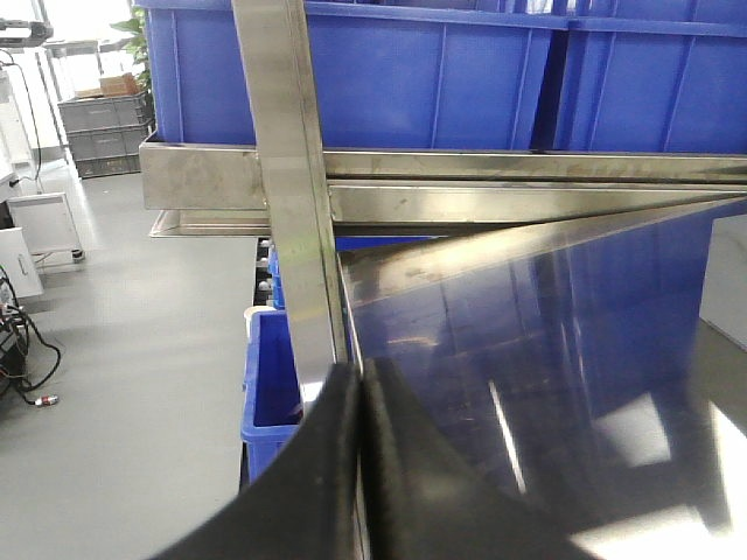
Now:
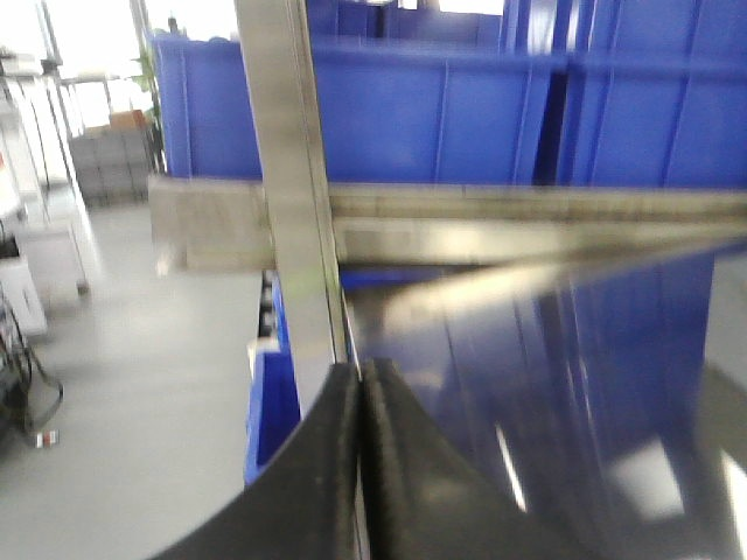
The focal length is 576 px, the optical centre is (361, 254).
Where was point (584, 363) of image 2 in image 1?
[578, 321]
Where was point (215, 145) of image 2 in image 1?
[209, 106]
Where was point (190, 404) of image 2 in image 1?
[188, 368]
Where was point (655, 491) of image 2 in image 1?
[644, 441]
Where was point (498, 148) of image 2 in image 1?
[497, 110]
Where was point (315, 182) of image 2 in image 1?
[310, 146]
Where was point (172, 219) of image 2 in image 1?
[167, 182]
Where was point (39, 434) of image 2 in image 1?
[38, 396]
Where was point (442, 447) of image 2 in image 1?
on the gripper
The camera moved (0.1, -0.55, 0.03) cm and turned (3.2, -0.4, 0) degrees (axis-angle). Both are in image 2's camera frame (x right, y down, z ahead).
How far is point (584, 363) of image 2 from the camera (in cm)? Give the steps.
Same point in image 1: (578, 321)
Lens distortion: small
With the camera's turn undone = (578, 321) rotated by (-3.2, 0.4, 0) degrees = (584, 354)
Shift in y = 354 - 363 = -9 px, too small to triangulate
Estimated depth ≈ 44.8 cm
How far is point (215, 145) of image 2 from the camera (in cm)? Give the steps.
Same point in image 1: (209, 106)
Lens distortion: small
With the camera's turn undone = (209, 106) rotated by (-3.2, 0.4, 0) degrees = (215, 140)
Shift in y = 140 - 145 = -5 px, too small to triangulate
Estimated depth ≈ 67.3 cm
